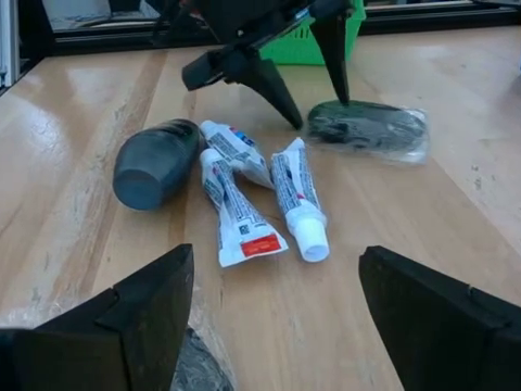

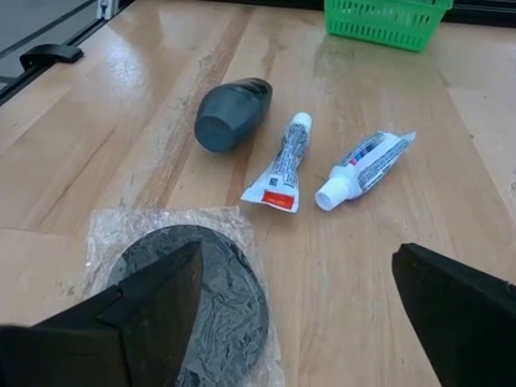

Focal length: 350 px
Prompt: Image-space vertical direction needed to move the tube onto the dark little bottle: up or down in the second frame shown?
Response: up

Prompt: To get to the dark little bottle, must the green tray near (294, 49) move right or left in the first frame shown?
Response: left

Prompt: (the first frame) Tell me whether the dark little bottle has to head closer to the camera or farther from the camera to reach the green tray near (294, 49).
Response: farther

